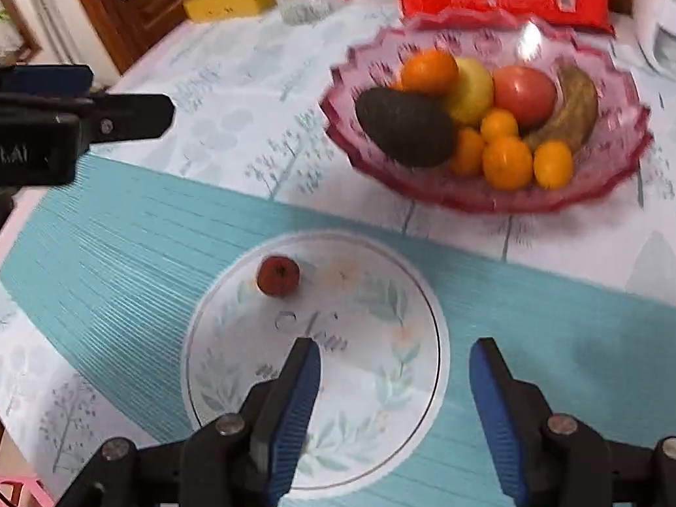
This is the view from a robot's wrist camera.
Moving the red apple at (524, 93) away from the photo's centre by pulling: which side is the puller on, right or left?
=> right
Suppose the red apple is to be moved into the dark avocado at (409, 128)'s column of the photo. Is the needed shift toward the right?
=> no
